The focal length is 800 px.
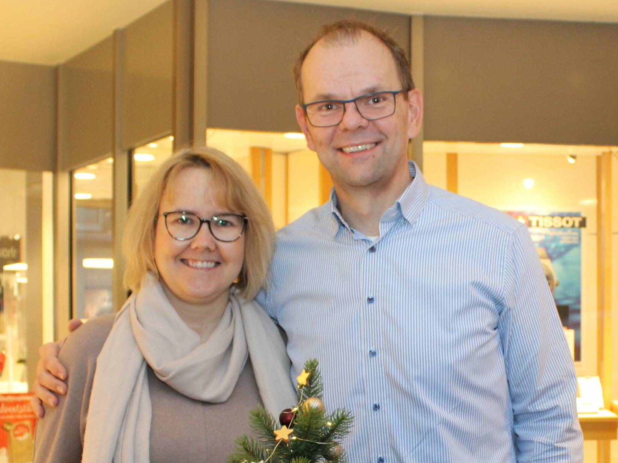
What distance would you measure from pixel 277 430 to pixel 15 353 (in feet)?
15.7

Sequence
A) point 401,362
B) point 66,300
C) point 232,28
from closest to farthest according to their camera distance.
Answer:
point 401,362 → point 232,28 → point 66,300

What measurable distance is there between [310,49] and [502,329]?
94 centimetres

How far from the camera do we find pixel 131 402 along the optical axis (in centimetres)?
207

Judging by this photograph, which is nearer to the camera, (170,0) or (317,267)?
(317,267)

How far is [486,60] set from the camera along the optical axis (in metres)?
4.83

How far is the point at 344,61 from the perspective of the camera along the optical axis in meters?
2.15

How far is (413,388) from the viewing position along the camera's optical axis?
79.9 inches

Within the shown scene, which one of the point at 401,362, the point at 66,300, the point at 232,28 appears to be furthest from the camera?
the point at 66,300

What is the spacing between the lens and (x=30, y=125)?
5848 millimetres

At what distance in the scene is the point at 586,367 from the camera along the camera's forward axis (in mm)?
4890

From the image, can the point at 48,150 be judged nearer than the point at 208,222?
No

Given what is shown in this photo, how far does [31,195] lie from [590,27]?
13.2ft

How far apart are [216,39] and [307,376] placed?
3239mm

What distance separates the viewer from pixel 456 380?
6.72 ft

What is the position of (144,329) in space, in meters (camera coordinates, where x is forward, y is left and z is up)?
(2.13, 0.44, -0.26)

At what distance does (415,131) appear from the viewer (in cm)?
233

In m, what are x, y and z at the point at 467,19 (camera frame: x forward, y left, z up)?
(4.83, -0.96, 1.29)

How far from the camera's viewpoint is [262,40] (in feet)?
14.8

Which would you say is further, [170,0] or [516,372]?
[170,0]

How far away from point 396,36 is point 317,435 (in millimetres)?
3712

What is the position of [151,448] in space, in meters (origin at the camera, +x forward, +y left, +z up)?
(2.06, 0.41, -0.56)

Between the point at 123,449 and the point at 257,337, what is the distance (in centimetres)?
47
